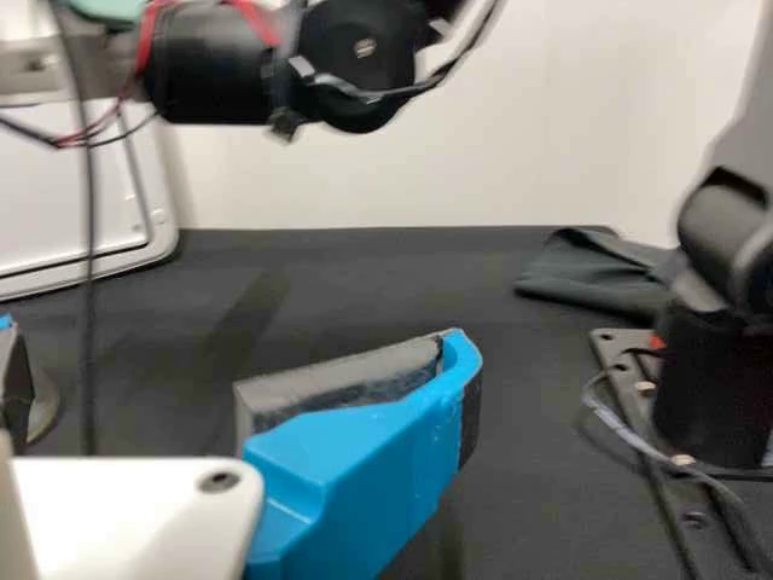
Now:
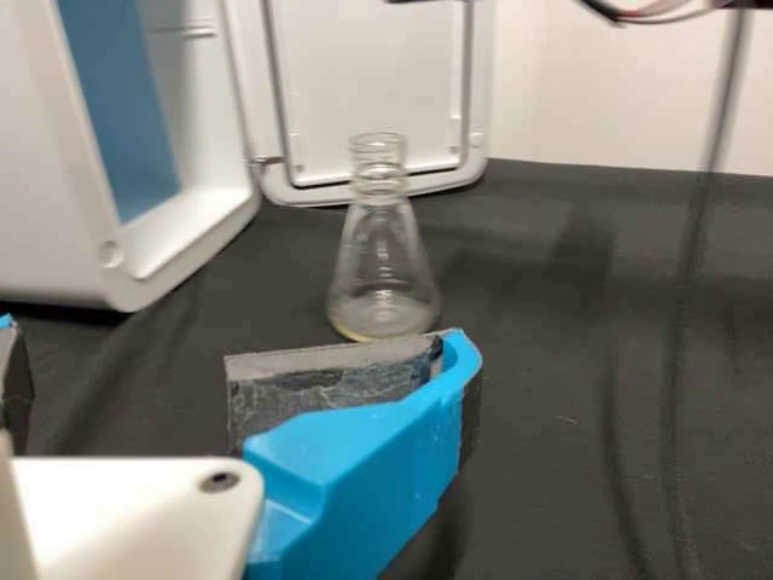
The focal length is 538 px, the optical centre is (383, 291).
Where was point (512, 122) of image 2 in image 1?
[212, 193]
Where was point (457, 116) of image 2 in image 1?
[132, 197]
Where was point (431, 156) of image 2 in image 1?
[114, 236]
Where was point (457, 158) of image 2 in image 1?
[142, 236]
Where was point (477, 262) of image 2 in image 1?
[135, 346]
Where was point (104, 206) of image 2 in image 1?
out of view
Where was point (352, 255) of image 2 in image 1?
out of view
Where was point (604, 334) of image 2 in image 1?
[225, 404]
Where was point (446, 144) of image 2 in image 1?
[127, 223]
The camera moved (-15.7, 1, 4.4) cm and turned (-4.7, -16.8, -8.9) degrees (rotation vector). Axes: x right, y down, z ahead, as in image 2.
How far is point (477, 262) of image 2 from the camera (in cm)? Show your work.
Match in image 1: (135, 346)
Lens distortion: small
Corrected for the turn = (135, 346) rotated by (4.7, 16.8, 8.9) degrees = (306, 275)
Shift in x = 306 − 477 = -171 px
Pixels from centre = 306 − 383 = -77 px
Depth = (focal length × move right − pixels from centre × move ahead) ÷ shift = (538 × (-15.7) − (-77) × 4.4) ÷ (-171) = (-8446.6 − (-338.8)) ÷ (-171) = -8107.8 ÷ (-171) = 47.4 cm
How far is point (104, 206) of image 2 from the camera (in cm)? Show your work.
Match in image 1: out of view, so can't triangulate
Estimated depth ≈ 37.3 cm
